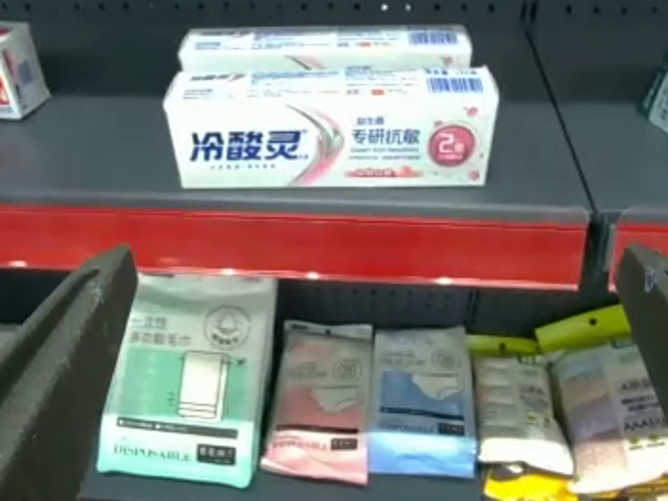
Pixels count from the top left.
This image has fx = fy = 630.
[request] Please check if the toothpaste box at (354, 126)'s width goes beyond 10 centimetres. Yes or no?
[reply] No
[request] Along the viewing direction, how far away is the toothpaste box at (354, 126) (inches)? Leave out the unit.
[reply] 14.0
